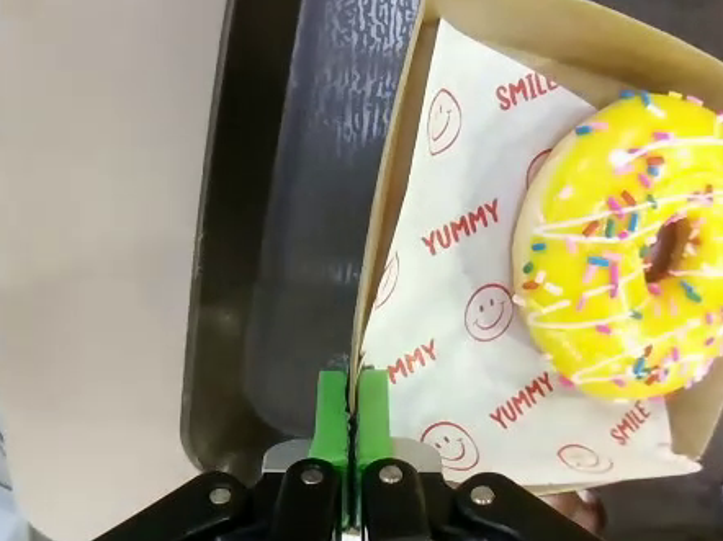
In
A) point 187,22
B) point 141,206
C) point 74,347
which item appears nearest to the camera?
point 187,22

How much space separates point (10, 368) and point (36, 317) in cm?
7.4

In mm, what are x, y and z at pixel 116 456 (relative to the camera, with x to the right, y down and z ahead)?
(-238, 185, 529)

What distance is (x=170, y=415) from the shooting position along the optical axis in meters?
0.508

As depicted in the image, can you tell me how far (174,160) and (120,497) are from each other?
1.179 ft

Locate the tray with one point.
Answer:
(288, 108)

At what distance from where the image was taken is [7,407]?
0.519 metres

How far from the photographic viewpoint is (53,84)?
408 millimetres

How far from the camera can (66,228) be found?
449 millimetres

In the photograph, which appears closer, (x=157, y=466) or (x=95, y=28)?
(x=95, y=28)

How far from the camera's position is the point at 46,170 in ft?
1.418

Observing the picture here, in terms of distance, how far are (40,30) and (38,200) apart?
14.2cm

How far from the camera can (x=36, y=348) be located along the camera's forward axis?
0.491 m

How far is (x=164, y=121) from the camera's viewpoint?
41.7cm

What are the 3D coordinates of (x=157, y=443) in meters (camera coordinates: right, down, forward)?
(-0.190, 0.164, 0.520)

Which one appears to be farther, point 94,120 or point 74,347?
point 74,347

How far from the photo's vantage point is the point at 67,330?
48.3cm

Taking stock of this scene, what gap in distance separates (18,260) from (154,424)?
194 millimetres
